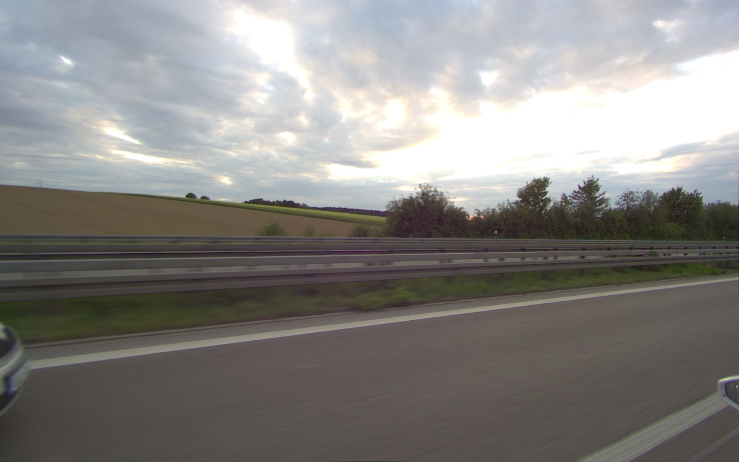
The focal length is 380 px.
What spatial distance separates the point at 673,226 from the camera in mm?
59210

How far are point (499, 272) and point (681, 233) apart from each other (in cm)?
6897

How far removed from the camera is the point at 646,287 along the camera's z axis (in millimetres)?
10643

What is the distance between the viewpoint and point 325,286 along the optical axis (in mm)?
8225

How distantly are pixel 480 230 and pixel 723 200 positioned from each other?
63259mm

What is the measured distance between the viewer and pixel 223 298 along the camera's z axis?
6.84 m

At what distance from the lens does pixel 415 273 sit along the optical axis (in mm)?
8795

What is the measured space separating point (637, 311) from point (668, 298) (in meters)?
2.61

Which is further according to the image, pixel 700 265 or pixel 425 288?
pixel 700 265

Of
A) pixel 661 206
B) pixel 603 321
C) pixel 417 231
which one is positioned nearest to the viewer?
pixel 603 321

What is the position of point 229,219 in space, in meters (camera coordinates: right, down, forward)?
(-26.86, -2.54, 71.55)

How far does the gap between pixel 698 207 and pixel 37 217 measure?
9911 centimetres

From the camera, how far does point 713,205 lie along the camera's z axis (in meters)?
68.3

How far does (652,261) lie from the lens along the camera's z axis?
1478cm

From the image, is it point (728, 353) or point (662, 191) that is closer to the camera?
point (728, 353)

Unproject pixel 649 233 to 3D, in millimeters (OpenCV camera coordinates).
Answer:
(41337, 39, 56540)

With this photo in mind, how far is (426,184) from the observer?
33.9 meters

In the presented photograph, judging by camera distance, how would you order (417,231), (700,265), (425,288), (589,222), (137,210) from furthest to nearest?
1. (137,210)
2. (589,222)
3. (417,231)
4. (700,265)
5. (425,288)

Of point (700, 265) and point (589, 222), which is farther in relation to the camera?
point (589, 222)

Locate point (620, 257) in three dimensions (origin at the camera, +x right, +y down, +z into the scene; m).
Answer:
(8.86, 0.82, 13.54)

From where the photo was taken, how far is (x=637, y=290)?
33.2ft

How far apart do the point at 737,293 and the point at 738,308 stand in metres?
2.82

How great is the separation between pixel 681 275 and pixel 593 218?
37901 mm
